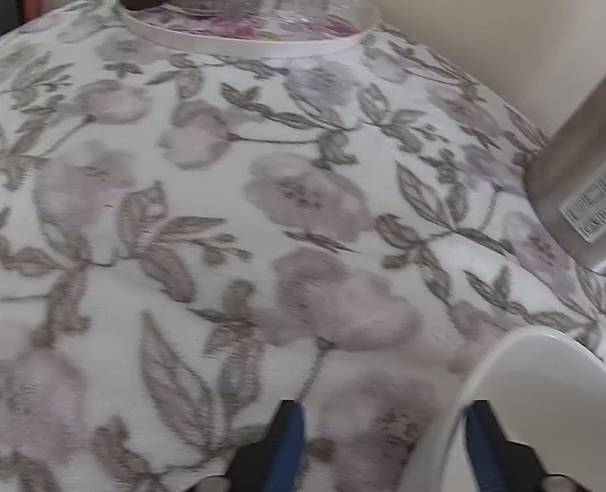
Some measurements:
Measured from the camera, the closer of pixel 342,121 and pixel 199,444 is pixel 199,444.
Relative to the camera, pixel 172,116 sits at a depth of 0.247 metres.
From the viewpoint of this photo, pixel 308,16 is 0.320 metres away.
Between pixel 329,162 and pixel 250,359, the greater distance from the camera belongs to pixel 329,162.
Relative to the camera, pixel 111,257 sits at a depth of 0.179 metres.
